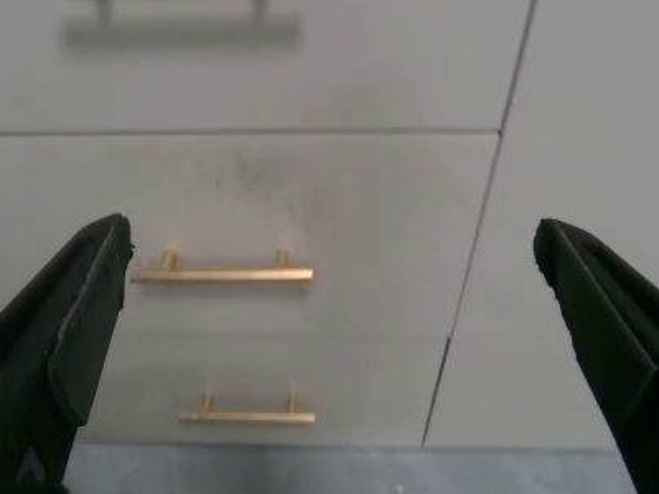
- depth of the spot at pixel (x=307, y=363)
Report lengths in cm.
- 54.5 cm
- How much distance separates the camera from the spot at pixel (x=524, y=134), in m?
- 0.354 m
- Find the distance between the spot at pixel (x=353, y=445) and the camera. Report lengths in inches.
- 27.3 in
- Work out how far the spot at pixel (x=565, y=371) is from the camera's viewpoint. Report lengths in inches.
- 22.4 in
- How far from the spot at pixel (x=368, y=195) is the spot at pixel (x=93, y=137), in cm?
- 19.1 cm
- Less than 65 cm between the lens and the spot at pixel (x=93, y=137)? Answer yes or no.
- yes
